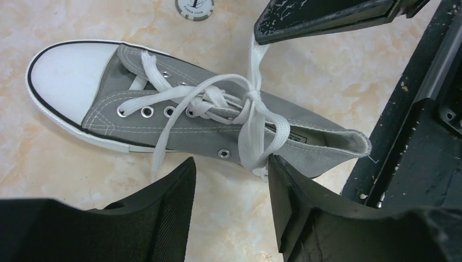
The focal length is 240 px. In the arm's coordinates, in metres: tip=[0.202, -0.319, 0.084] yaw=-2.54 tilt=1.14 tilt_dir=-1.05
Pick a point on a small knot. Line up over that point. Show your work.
Small knot: pixel (252, 95)
Spot straight below the gripper: (220, 171)
Offset right in the picture ≈ 0.008 m
Offset up in the picture ≈ 0.040 m
Picture right, in the arm's axes = (cos(yaw), sin(yaw)) = (cos(-2.54), sin(-2.54)) = (-0.824, -0.566)
Picture up, in the arm's axes = (-sin(yaw), cos(yaw)) = (0.566, -0.824)
Move = offset right · picture right + offset up · picture up = 0.008 · (-0.824, -0.566) + 0.040 · (0.566, -0.824) = (0.016, -0.037) m
Goal = tip + move = (0.202, -0.319) + (0.016, -0.037) = (0.218, -0.356) m
Distance to move = √(0.016² + (-0.037)²) = 0.040 m
Lined up before the move (within 0.02 m)? 0.040 ≥ 0.02, so no
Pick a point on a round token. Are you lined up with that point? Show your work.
Round token: pixel (198, 12)
Spot straight below the gripper: (220, 171)
Offset right in the picture ≈ -0.029 m
Offset up in the picture ≈ 0.162 m
Picture right, in the arm's axes = (cos(yaw), sin(yaw)) = (cos(-2.54), sin(-2.54)) = (-0.824, -0.566)
Picture up, in the arm's axes = (-sin(yaw), cos(yaw)) = (0.566, -0.824)
Move = offset right · picture right + offset up · picture up = -0.029 · (-0.824, -0.566) + 0.162 · (0.566, -0.824) = (0.116, -0.117) m
Goal = tip + move = (0.202, -0.319) + (0.116, -0.117) = (0.318, -0.436) m
Distance to move = √(0.116² + (-0.117)²) = 0.165 m
Lined up (within 0.02 m)? 0.165 ≥ 0.02, so no
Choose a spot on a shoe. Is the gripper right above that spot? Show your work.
Shoe: pixel (137, 101)
Spot straight below the gripper: (220, 171)
Offset right in the picture ≈ -0.066 m
Offset up in the picture ≈ 0.040 m
Picture right, in the arm's axes = (cos(yaw), sin(yaw)) = (cos(-2.54), sin(-2.54)) = (-0.824, -0.566)
Picture up, in the arm's axes = (-sin(yaw), cos(yaw)) = (0.566, -0.824)
Move = offset right · picture right + offset up · picture up = -0.066 · (-0.824, -0.566) + 0.040 · (0.566, -0.824) = (0.077, 0.004) m
Goal = tip + move = (0.202, -0.319) + (0.077, 0.004) = (0.279, -0.315) m
Distance to move = √(0.077² + 0.004²) = 0.077 m
Lined up (within 0.02 m)? 0.077 ≥ 0.02, so no
